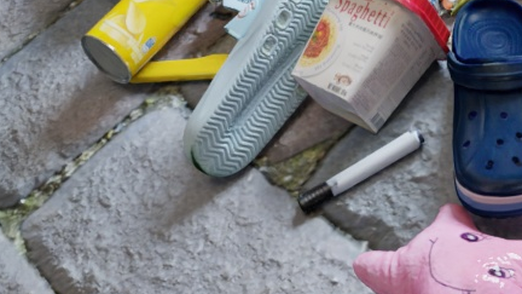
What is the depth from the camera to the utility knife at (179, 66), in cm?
119.1
